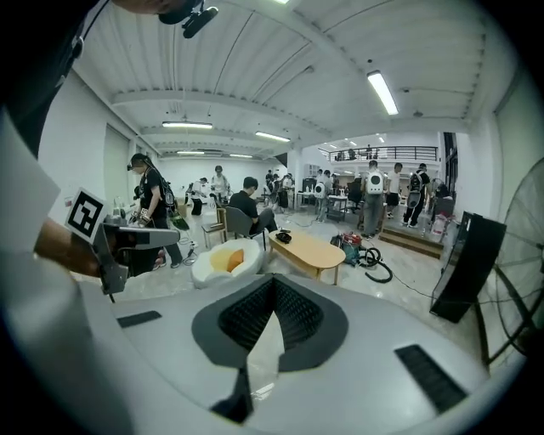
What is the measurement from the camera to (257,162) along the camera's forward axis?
564.8 centimetres

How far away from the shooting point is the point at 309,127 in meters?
3.249

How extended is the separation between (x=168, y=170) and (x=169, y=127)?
2.451 meters

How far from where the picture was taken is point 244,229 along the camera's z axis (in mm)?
1680

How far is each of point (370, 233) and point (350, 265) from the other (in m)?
1.491

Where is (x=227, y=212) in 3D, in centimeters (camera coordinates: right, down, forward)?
(-69.5, 2.1, 183.7)

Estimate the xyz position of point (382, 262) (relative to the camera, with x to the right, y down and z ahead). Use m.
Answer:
(1.759, 0.832, 1.679)

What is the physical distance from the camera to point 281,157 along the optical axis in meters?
5.519

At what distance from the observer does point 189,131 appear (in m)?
3.186

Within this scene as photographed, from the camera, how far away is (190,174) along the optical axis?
195.07 inches

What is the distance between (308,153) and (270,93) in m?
3.496

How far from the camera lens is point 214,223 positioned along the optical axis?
6.920 feet

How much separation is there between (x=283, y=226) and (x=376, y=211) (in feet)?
7.460

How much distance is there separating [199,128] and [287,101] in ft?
9.356

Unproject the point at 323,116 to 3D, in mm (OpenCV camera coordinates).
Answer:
(1245, -2420, 2759)

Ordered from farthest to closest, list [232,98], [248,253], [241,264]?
[232,98]
[248,253]
[241,264]

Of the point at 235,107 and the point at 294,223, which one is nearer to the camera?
the point at 235,107

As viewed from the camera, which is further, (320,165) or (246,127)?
(320,165)

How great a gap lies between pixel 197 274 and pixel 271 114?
332.0cm

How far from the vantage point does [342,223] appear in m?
3.661

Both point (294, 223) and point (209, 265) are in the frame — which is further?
point (294, 223)

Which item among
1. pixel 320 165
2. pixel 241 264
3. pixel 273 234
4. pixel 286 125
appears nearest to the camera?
pixel 241 264

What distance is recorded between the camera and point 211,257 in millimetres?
1469
